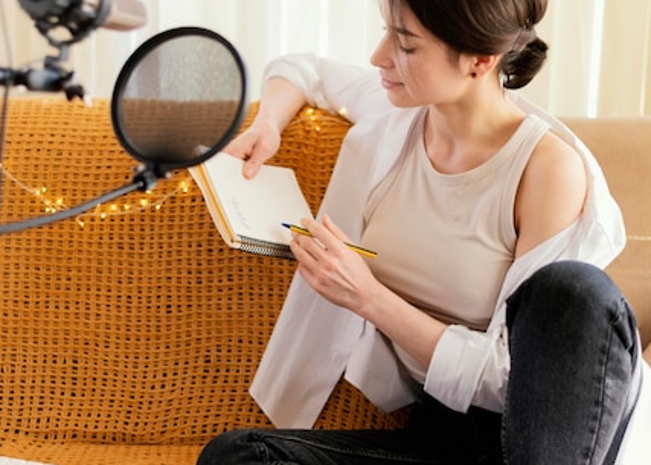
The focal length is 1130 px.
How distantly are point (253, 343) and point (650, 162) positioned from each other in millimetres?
667

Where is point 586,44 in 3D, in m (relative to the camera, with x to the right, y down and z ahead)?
(0.51, -0.36, 2.23)

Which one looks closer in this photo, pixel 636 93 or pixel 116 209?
pixel 116 209

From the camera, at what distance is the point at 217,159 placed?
1643 mm

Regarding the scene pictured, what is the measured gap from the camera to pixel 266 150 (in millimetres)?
1721

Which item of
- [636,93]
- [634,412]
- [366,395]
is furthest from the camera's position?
[636,93]

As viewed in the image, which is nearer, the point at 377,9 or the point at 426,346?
the point at 426,346

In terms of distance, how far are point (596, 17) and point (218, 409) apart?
110cm

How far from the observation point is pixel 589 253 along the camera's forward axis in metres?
1.51

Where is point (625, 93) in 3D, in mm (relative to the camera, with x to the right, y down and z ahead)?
(585, -270, 2235)

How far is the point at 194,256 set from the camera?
1766 millimetres

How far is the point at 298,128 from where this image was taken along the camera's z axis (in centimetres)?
181

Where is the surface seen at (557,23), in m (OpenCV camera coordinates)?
(0.45, -0.41, 2.24)

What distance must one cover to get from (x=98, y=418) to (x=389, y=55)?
2.34ft

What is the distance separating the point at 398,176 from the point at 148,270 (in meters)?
0.42

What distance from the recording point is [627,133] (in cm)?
177

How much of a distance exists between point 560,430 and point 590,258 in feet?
0.96

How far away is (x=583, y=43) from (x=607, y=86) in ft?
0.32

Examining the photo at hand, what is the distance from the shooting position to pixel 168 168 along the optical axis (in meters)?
0.94

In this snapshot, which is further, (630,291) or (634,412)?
(630,291)

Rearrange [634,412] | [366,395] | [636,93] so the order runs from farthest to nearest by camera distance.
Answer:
[636,93]
[366,395]
[634,412]

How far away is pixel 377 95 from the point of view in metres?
1.79

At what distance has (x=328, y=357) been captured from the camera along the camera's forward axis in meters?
1.73
